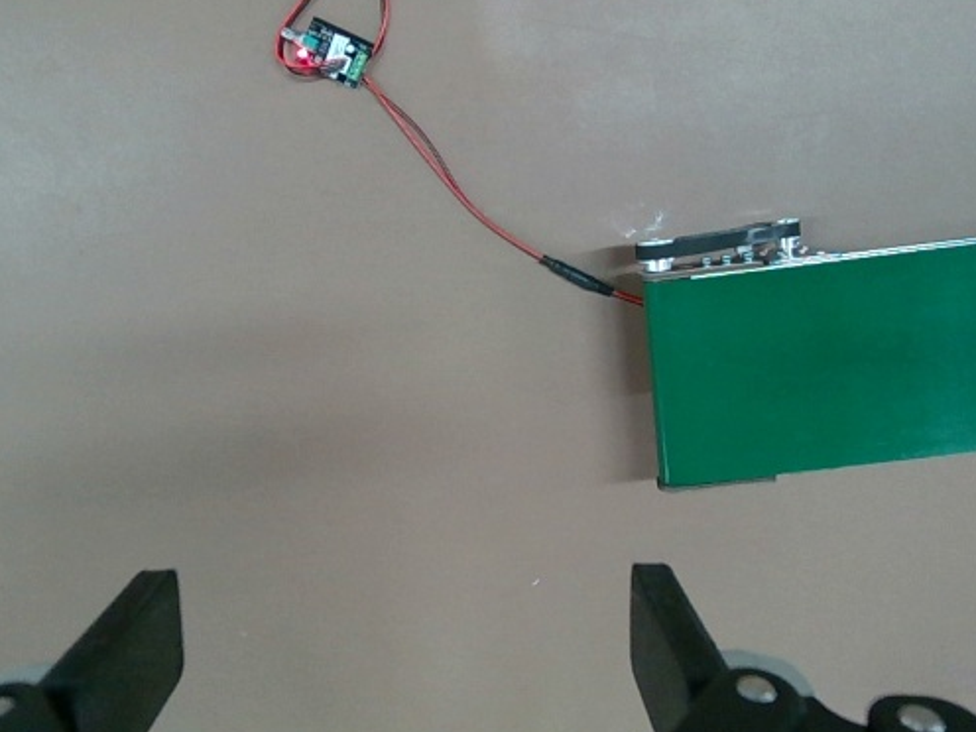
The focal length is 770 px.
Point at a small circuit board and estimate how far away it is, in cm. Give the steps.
Position in the image: (337, 50)
Edges: (301, 36), (364, 67)
Size in pixels = sqrt((364 - 301)^2 + (67 - 36)^2) = 70 px
Actual size ≈ 5.1 cm
Distance = focal length * actual size / size in pixels = 770 * 5.1 / 70 = 56.1 cm
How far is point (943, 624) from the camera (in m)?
0.630
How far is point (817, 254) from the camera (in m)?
0.556
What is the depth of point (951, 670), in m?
0.637
